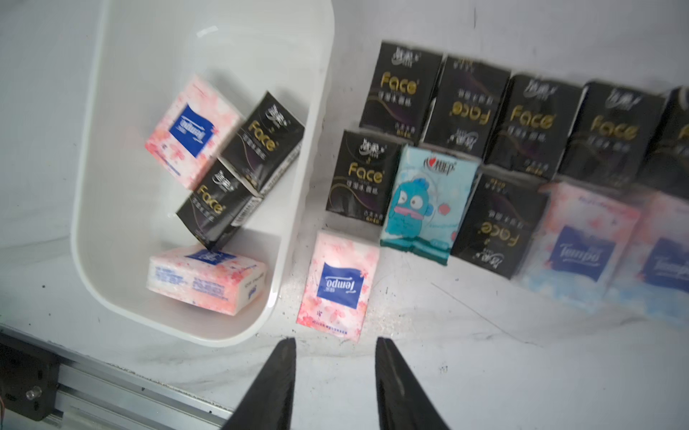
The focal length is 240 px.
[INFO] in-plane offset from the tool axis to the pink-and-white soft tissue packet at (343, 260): right: 0.3 cm; up: 0.2 cm
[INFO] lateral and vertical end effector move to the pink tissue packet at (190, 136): left: 10.1 cm; up: 5.9 cm
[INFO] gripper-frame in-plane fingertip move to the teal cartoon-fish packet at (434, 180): right: 5.4 cm; up: 4.4 cm
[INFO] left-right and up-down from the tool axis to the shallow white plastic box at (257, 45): left: 5.7 cm; up: 11.2 cm
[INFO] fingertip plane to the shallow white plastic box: 14.0 cm
